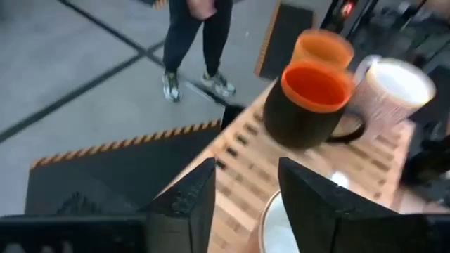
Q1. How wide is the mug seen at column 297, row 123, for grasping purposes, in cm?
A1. 11.1 cm

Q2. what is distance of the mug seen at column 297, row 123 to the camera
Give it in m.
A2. 0.289 m

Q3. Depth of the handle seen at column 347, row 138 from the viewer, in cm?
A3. 33.6 cm

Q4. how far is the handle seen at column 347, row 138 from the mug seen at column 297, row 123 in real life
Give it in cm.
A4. 10.3 cm

